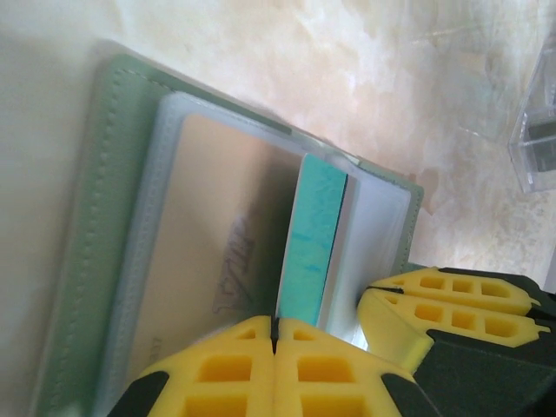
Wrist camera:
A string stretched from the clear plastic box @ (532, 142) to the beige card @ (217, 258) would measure 30.2 centimeters.
